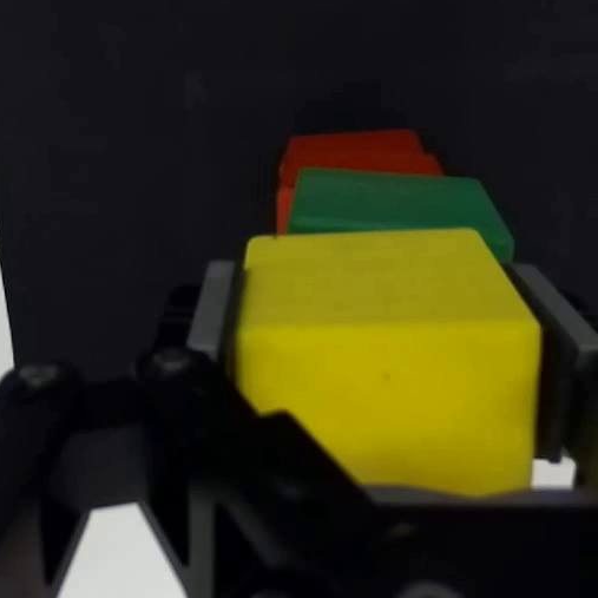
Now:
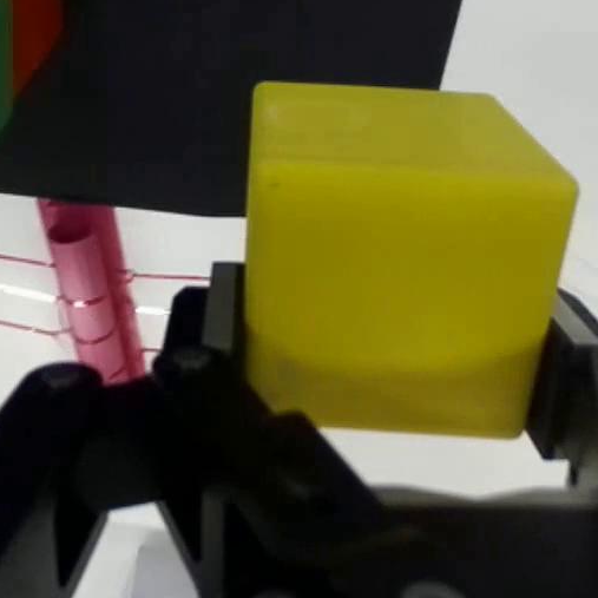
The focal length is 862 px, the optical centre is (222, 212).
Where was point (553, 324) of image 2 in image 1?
on the gripper
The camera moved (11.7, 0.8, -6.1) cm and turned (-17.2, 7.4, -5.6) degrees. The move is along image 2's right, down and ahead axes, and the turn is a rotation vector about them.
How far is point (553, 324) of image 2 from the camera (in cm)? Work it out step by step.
Match in image 1: it moves with the camera, so can't triangulate
Depth ≈ 14.5 cm
